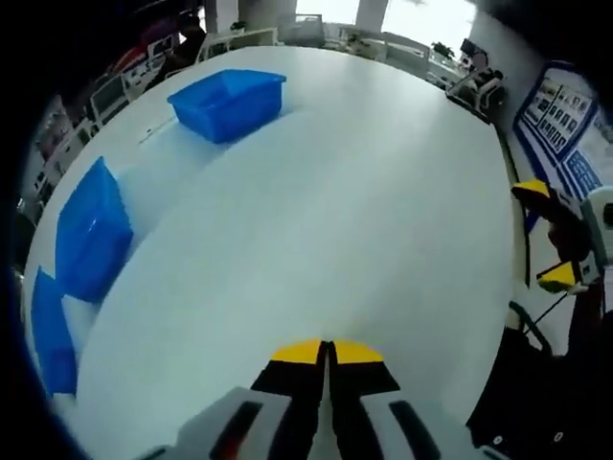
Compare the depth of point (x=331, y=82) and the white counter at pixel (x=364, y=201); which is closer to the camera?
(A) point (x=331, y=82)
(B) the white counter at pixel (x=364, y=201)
B
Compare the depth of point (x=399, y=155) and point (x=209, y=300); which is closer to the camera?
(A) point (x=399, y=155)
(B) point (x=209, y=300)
B
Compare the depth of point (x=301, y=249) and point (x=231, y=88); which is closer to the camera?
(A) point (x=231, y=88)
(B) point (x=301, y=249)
B
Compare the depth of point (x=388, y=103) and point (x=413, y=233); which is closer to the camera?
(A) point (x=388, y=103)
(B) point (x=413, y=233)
B
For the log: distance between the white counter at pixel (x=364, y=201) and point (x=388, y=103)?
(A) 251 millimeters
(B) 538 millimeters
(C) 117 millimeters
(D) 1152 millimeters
A
